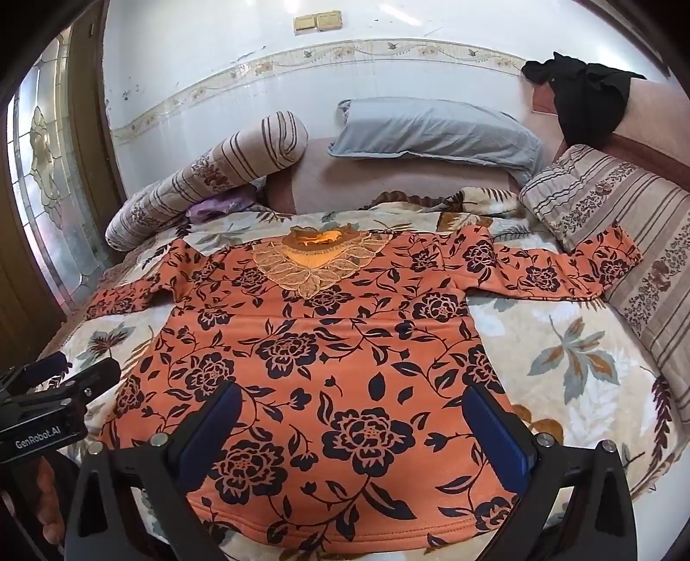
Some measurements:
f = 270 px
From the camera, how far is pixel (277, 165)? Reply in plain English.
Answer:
From where the picture was taken, pixel (277, 165) is about 58.2 cm away.
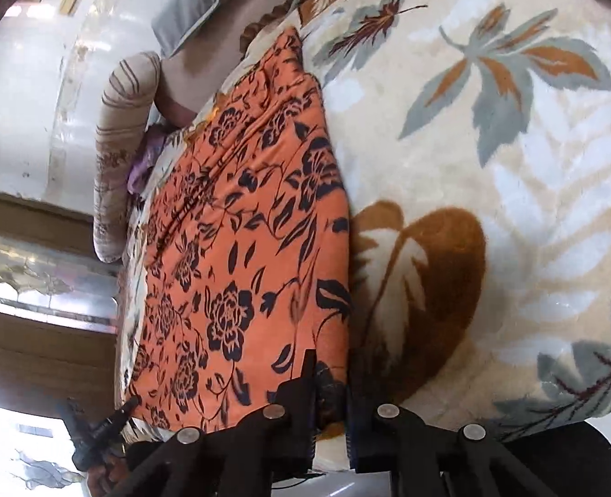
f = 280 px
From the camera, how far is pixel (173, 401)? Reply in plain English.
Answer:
From where the picture was taken, pixel (173, 401) is about 28.0 cm away.
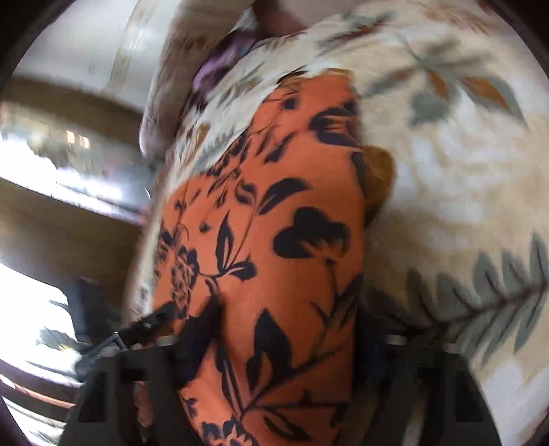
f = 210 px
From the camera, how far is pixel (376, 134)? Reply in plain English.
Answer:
From where the picture was taken, pixel (376, 134) is about 13.7 cm away.
